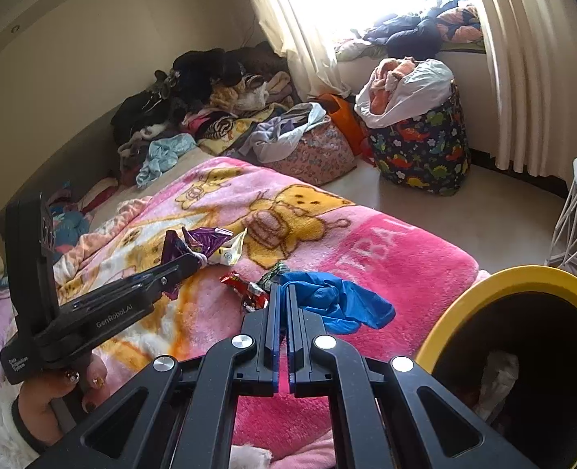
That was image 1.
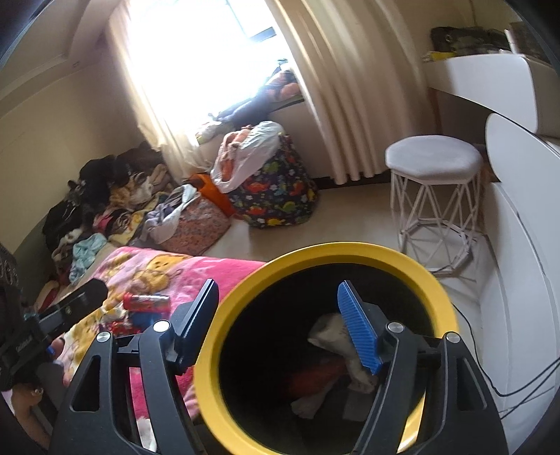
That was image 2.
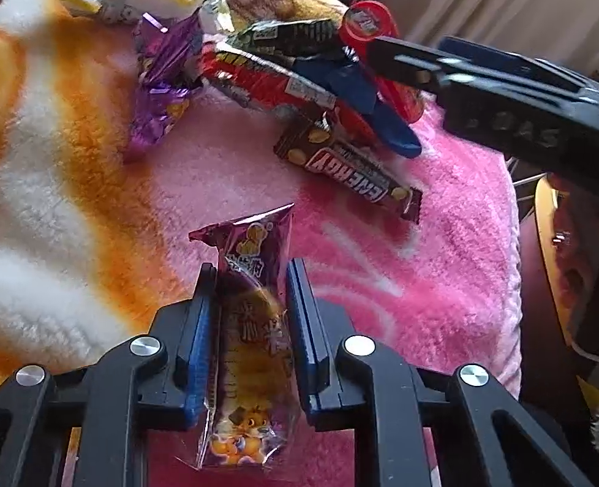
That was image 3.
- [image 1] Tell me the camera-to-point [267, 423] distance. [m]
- Roughly 0.181 m.
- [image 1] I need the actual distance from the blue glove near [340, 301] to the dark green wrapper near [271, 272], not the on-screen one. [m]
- Best guess: 0.175 m.
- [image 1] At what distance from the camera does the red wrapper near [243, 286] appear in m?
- About 0.309 m from the camera.
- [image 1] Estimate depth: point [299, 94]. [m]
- It's roughly 1.626 m from the lens.
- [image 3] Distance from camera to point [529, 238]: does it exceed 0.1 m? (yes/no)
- Yes.
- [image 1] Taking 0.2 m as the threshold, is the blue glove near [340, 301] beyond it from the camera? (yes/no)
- No.
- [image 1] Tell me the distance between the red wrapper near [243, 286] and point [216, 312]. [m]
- Just about 0.053 m.
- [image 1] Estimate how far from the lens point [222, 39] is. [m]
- That's 1.884 m.
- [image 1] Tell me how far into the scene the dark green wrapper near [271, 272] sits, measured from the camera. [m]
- The camera is 0.312 m from the dark green wrapper near [271, 272].
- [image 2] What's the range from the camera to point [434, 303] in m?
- 0.156 m, roughly.
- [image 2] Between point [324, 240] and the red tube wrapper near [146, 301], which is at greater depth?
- My answer is point [324, 240].
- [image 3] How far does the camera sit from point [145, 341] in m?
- Close to 0.079 m.
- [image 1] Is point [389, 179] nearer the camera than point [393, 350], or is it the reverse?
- Point [393, 350], by the look of it.
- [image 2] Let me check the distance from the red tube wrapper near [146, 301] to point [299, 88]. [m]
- I get 1.310 m.
